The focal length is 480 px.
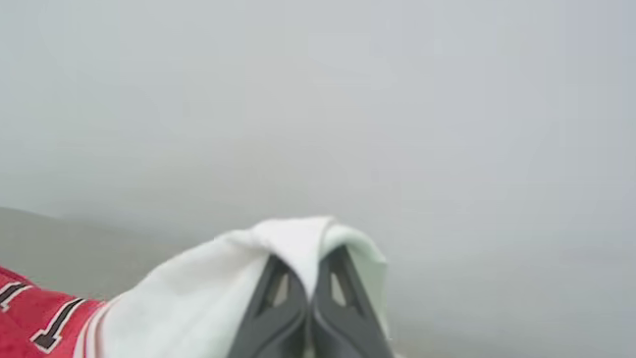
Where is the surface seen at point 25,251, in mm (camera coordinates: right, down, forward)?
(-387, 95, 614)

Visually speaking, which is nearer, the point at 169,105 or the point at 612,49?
the point at 612,49

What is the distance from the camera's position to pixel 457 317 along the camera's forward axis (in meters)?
0.673

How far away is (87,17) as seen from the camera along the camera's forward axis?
2.449ft

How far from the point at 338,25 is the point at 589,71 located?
0.914ft

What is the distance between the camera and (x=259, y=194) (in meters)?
0.735

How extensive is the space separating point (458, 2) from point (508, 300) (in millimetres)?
379

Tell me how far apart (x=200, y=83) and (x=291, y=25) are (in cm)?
17.2

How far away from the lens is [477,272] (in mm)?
634

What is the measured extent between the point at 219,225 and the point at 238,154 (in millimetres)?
140

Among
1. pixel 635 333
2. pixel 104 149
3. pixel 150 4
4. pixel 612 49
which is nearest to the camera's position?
pixel 612 49

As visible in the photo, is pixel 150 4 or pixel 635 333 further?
pixel 150 4

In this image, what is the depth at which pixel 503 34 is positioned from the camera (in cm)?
52.2

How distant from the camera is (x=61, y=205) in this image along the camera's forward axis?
0.955 meters

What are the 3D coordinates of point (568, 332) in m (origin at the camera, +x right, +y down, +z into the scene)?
(0.327, 0.199, 0.613)

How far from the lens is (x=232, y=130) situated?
713 millimetres

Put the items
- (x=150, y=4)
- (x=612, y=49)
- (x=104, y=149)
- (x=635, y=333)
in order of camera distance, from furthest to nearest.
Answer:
(x=104, y=149), (x=150, y=4), (x=635, y=333), (x=612, y=49)

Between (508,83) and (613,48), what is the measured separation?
10.2cm

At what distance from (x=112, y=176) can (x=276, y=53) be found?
420mm

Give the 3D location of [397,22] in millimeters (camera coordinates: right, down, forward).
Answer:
(90, -178, 561)

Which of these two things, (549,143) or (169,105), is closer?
(549,143)

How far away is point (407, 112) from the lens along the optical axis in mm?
594

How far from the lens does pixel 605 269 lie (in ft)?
1.853
